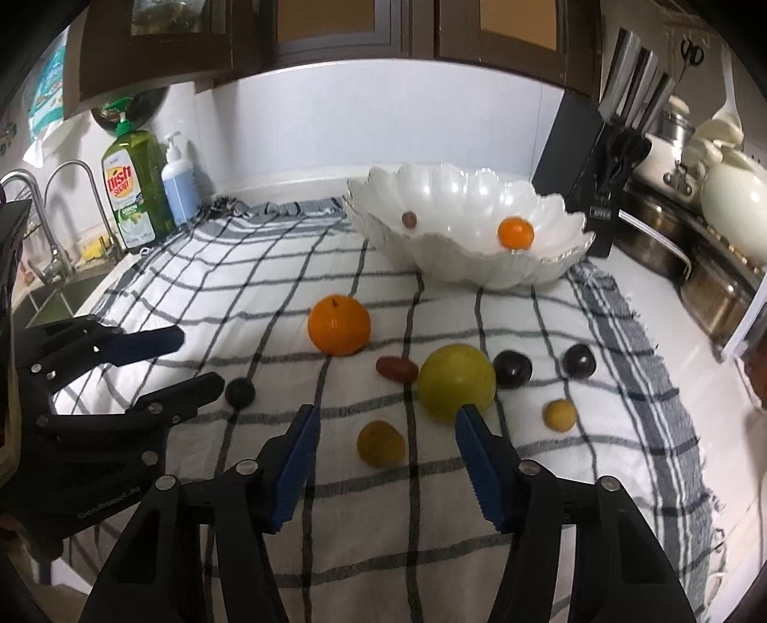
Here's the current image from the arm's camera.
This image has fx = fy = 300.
Horizontal move in the image needed to bring the small orange fruit @ [515, 232] to the orange round fruit @ [339, 321]: left.
The orange round fruit @ [339, 321] is the target; the vertical direction the white scalloped bowl @ [459, 208] needs to travel in the image is down.
To reach the orange round fruit @ [339, 321], the white scalloped bowl @ [459, 208] would have to move horizontally in the image, toward the left.
Pushing the white scalloped bowl @ [459, 208] to the orange round fruit @ [339, 321] moves it, in depth from the camera, closer
